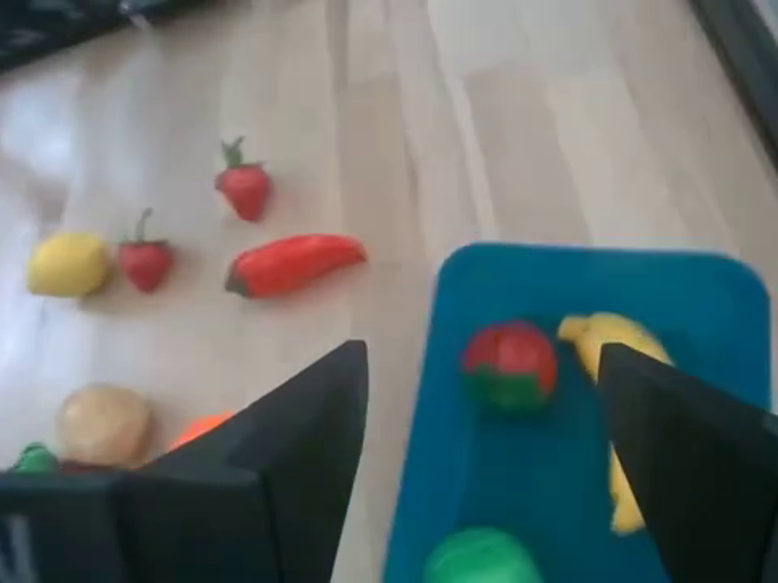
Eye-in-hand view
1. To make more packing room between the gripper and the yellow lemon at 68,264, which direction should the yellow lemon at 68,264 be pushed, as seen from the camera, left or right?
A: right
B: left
B: left
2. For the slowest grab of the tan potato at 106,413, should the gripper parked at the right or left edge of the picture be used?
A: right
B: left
A: right
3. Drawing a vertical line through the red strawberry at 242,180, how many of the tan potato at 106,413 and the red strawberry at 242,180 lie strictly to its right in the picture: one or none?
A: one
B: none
B: none
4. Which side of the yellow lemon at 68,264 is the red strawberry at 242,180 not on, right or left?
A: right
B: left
B: left
